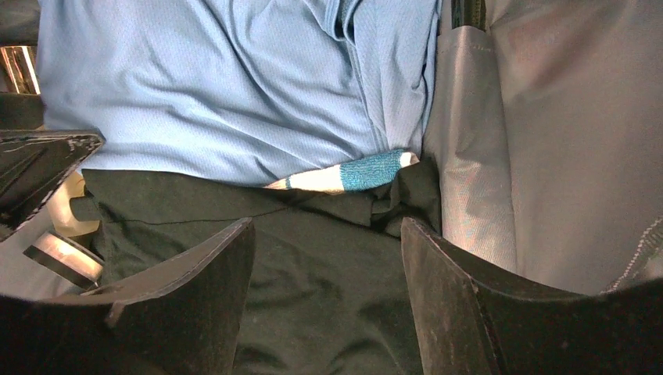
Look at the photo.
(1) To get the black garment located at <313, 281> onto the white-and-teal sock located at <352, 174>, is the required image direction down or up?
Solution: up
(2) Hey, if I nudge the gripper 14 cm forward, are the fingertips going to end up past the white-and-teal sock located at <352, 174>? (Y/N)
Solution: Y.
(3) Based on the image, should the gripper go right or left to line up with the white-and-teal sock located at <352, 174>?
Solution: right
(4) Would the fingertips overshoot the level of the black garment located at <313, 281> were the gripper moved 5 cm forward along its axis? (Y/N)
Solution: Y.
